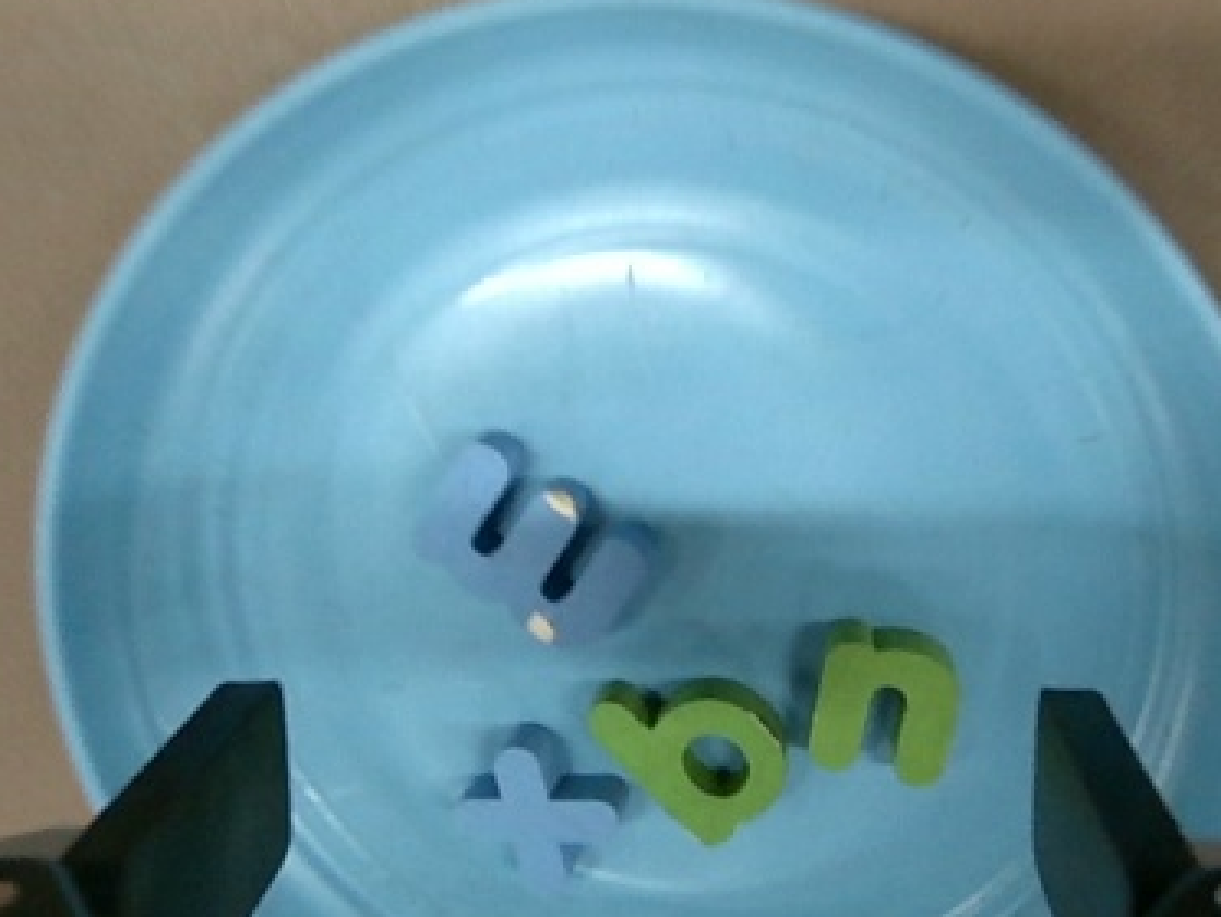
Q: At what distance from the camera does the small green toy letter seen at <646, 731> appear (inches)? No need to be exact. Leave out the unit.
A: 8
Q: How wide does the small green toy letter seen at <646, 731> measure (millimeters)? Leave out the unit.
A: 27
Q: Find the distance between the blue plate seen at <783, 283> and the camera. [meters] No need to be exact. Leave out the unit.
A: 0.21
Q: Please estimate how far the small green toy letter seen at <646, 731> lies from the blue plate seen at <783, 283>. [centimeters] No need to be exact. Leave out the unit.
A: 8
